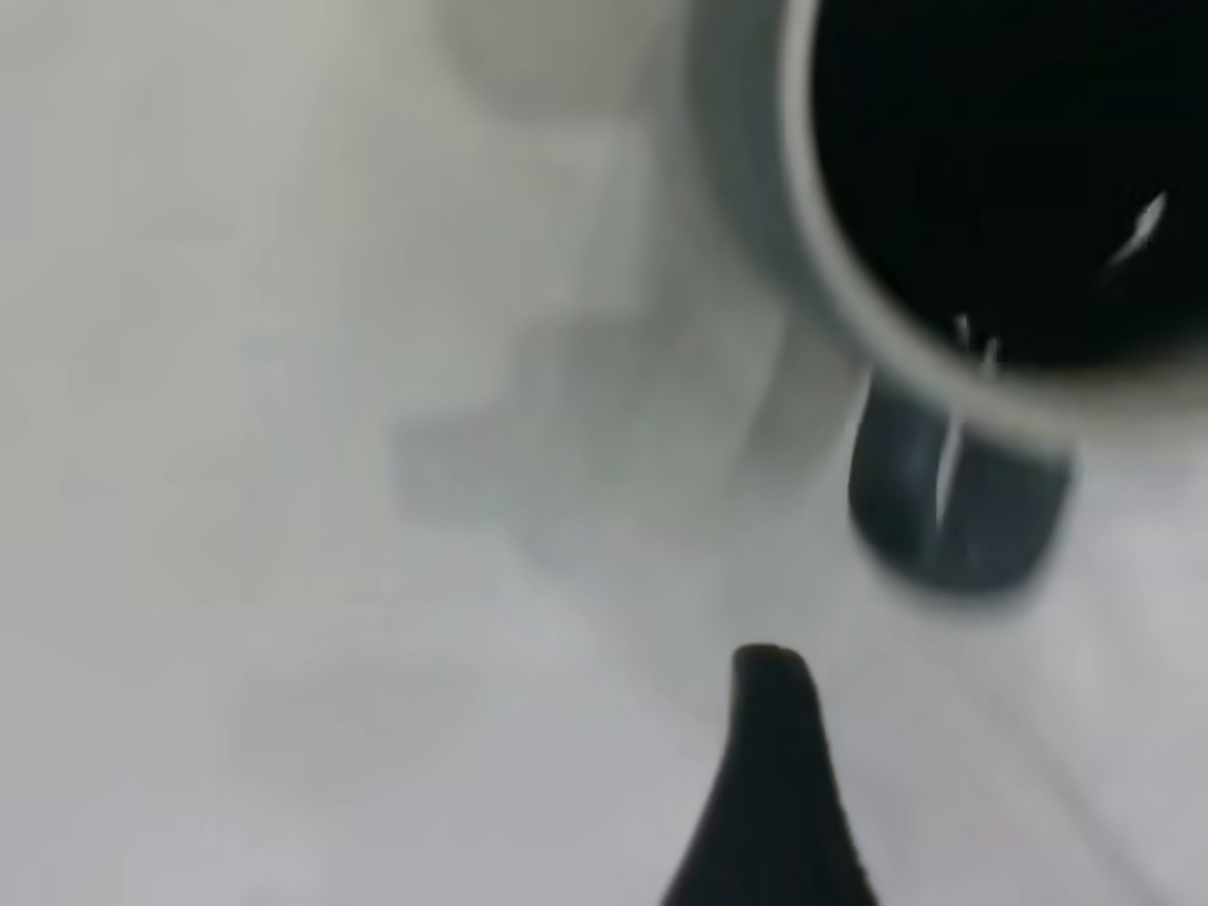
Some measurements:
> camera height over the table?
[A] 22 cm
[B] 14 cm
[A] 22 cm
